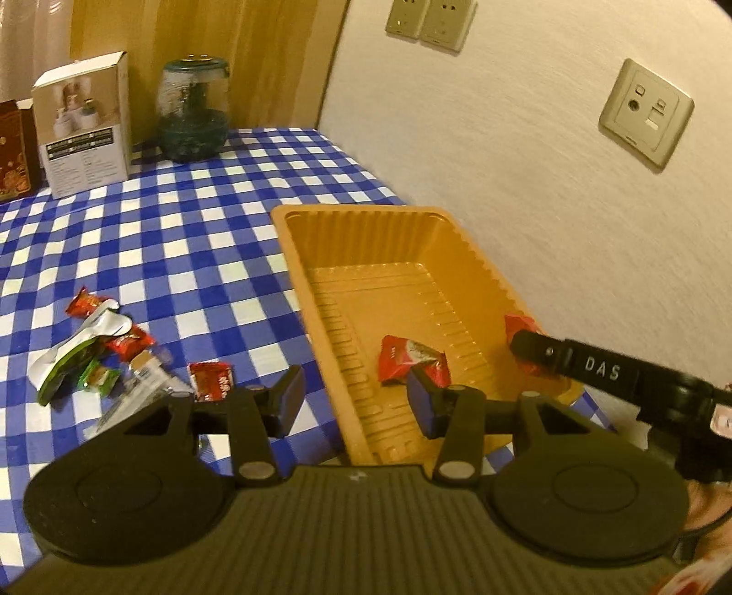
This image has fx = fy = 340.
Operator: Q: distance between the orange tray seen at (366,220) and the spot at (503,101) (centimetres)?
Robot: Just about 22.2 cm.
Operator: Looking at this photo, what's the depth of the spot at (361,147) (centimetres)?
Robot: About 57.4 cm from the camera.
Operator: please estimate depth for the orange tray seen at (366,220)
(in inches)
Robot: The camera is 13.9 in from the orange tray seen at (366,220).
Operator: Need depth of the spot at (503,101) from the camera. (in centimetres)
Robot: About 33.3 cm.
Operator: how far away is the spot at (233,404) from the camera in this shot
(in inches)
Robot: I'd estimate 3.4 in.
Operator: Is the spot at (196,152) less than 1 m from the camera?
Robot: Yes
